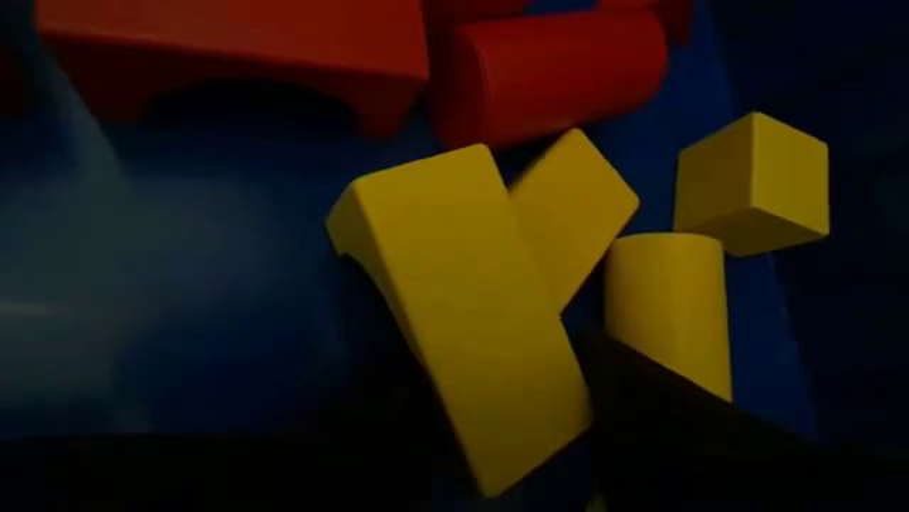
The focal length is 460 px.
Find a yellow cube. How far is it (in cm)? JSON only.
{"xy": [752, 179], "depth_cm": 13.0}
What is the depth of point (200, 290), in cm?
9.6
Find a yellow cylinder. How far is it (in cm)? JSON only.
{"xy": [668, 307], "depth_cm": 11.1}
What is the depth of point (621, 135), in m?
0.154
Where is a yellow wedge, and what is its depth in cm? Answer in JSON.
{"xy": [455, 297], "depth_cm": 8.5}
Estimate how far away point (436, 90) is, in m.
0.117
